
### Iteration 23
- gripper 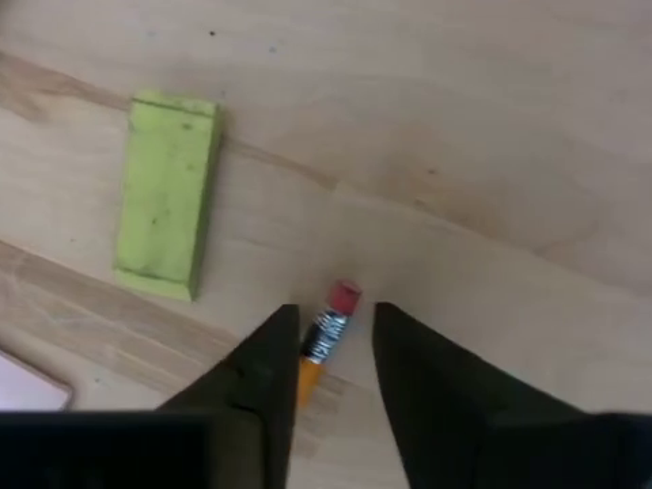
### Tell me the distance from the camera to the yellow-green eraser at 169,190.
about 84 millimetres


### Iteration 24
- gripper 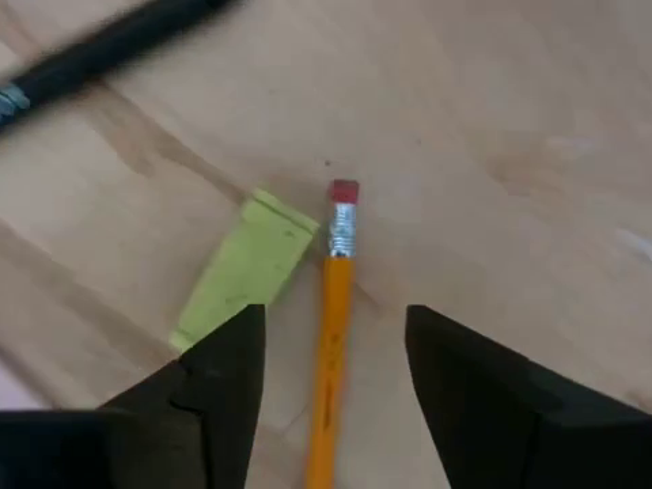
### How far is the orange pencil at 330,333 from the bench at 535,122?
about 82 millimetres

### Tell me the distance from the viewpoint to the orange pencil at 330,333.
about 122 millimetres

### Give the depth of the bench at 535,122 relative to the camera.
about 127 millimetres

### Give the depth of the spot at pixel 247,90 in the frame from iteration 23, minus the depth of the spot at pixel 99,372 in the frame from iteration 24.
-42 millimetres


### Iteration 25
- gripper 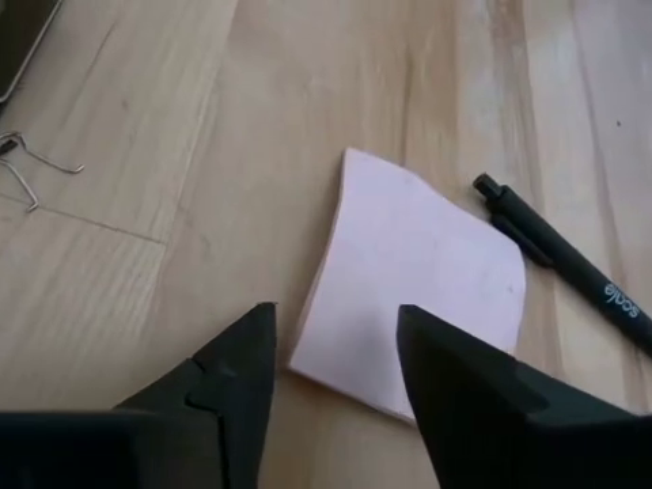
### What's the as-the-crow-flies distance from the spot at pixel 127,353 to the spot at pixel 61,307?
about 16 millimetres

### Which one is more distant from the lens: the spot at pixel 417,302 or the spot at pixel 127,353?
the spot at pixel 417,302

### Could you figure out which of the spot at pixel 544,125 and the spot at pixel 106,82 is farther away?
the spot at pixel 544,125

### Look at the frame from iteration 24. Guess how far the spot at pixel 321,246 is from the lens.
about 124 millimetres

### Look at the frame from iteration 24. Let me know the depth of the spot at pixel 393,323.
about 129 millimetres

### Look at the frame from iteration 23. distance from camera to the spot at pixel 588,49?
about 77 millimetres

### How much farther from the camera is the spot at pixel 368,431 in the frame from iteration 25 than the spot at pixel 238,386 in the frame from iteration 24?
36 millimetres

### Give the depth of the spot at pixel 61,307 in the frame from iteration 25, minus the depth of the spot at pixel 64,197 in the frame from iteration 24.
-32 millimetres

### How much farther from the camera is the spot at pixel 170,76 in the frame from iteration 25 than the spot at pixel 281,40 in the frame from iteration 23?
34 millimetres

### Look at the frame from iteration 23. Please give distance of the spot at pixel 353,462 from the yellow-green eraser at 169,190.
about 72 millimetres

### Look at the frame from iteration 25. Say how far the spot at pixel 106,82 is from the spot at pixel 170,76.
about 16 millimetres

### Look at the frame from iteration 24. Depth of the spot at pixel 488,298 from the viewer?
about 131 millimetres

